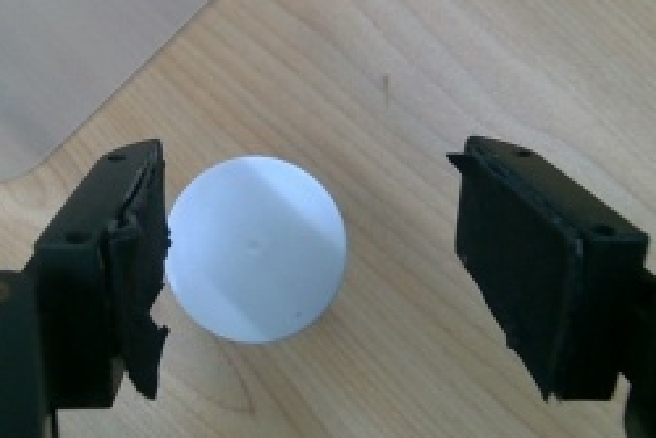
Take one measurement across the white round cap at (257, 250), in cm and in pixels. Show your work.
Real span ~ 4.0 cm
Endpoints: (257, 156), (257, 342)
Span in pixels = 342 - 156 = 186 px
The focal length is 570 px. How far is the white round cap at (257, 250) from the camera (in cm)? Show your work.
Depth = focal length * real span / span in pixels = 570 * 4.0 / 186 = 12.3 cm
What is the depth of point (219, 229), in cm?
12.6
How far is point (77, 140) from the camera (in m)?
0.182
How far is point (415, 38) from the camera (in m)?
0.186
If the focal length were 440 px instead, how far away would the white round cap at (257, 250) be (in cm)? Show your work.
Depth = focal length * real span / span in pixels = 440 * 4.0 / 186 = 9.5 cm
